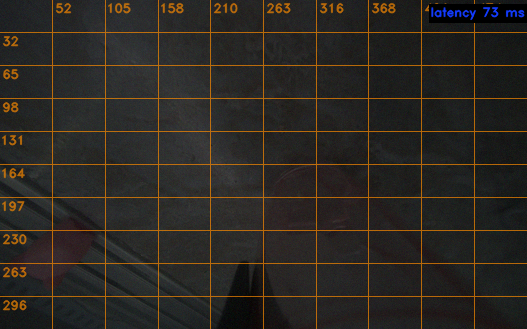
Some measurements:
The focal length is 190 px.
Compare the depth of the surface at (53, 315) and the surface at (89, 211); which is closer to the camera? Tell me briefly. Going with the surface at (89, 211).
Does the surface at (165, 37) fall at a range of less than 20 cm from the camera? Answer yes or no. yes
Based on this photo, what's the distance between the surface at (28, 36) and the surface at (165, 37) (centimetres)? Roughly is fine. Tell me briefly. Best guess: 7 cm.
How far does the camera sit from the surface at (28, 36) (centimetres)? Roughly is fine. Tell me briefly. Looks like 9 cm.
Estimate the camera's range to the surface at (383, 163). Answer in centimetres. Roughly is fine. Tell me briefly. Depth: 14 cm.
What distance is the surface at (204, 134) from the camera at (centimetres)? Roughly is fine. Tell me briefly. Roughly 12 cm.
